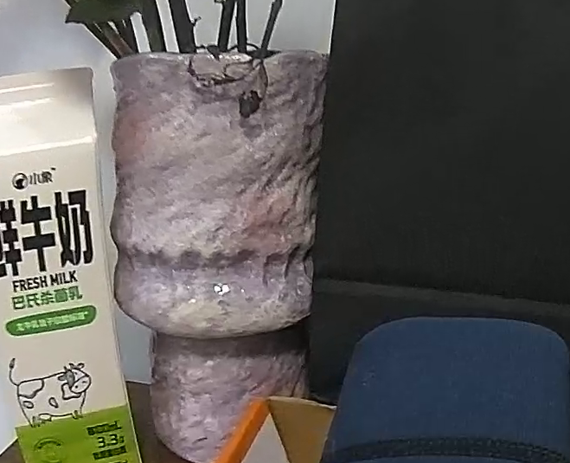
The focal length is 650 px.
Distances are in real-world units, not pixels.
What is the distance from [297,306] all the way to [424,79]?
0.134 m

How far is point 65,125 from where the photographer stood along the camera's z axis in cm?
32.3

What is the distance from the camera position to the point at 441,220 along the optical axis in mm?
304

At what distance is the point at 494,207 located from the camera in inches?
11.58

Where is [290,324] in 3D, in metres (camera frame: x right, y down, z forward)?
(0.002, 0.049, 0.343)

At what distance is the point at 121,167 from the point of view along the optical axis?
0.338 m

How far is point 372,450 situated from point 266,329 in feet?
0.683

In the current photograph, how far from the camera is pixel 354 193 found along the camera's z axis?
1.032ft

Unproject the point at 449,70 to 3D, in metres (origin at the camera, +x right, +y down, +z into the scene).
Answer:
(0.073, -0.076, 0.289)

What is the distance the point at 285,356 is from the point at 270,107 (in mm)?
136

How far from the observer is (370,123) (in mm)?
306

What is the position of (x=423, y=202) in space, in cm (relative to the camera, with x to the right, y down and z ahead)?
(6.6, -1.5, 30.5)

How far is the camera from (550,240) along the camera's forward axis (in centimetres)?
28.8

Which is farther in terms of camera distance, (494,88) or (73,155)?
(73,155)

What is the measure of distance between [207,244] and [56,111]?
0.363 ft

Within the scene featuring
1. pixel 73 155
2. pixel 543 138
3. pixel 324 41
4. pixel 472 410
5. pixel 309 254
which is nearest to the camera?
pixel 472 410

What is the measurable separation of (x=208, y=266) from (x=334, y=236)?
66 millimetres

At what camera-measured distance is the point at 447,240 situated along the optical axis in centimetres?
30.5

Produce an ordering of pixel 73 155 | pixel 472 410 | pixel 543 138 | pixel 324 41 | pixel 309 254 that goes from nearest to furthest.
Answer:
pixel 472 410, pixel 543 138, pixel 73 155, pixel 309 254, pixel 324 41

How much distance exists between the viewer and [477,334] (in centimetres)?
16.4

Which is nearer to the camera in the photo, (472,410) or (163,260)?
(472,410)

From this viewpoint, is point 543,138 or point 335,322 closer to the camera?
point 543,138
